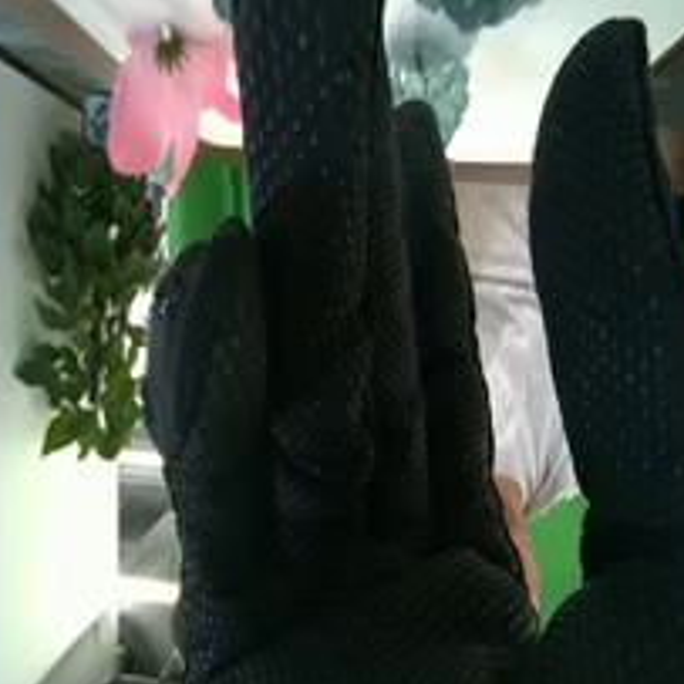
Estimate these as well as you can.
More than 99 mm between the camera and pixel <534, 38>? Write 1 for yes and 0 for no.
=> 1
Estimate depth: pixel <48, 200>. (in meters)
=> 2.432 m
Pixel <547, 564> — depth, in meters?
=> 1.141 m
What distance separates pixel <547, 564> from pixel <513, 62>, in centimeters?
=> 120.0 cm
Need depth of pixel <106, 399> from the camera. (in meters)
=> 2.259 m
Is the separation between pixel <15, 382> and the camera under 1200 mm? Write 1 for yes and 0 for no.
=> 0
